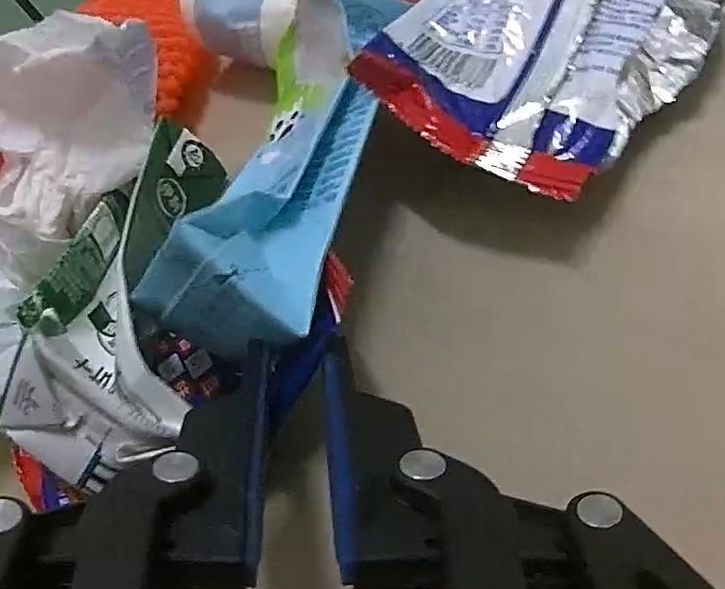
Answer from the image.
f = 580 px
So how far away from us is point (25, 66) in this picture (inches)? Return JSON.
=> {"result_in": 7.0}
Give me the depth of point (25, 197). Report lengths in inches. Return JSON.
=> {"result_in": 7.5}
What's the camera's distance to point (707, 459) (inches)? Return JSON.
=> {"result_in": 3.9}
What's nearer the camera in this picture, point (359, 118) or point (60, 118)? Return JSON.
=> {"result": "point (359, 118)"}
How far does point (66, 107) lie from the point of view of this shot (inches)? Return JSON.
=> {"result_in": 7.6}
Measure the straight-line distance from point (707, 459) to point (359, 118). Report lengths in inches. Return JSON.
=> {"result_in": 4.7}
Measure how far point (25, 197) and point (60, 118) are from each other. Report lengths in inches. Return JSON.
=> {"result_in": 1.3}
